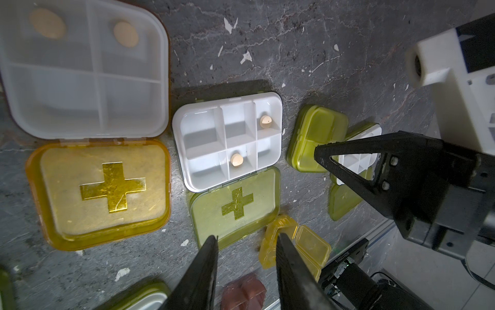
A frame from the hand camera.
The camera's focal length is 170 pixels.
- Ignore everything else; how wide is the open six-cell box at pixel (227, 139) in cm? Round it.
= 9
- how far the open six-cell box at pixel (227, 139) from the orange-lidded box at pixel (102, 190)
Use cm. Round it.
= 9
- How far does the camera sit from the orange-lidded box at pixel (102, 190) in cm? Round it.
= 12
